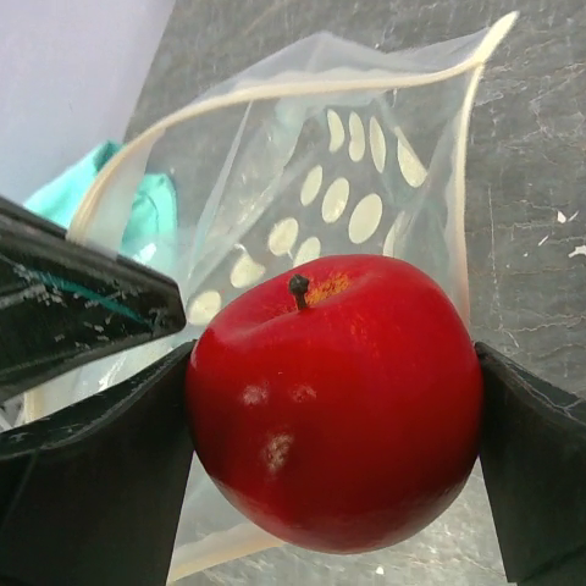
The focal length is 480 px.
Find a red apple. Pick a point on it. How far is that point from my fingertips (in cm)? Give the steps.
Where the fingertips would meet: at (335, 348), depth ~ 14.9 cm
Red apple: at (335, 397), depth ~ 9.7 cm
Forward = object depth - fingertip depth = 9.7 - 14.9 = -5.2 cm
Right of the fingertips ~ 0.0 cm
Down from the fingertips ~ 0.4 cm
Distance = sqrt(forward**2 + right**2 + down**2) = sqrt((-5.2)**2 + 0.0**2 + 0.4**2) = 5.2 cm
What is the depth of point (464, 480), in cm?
11.4
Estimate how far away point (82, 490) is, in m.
0.077
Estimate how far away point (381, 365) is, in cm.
9.9
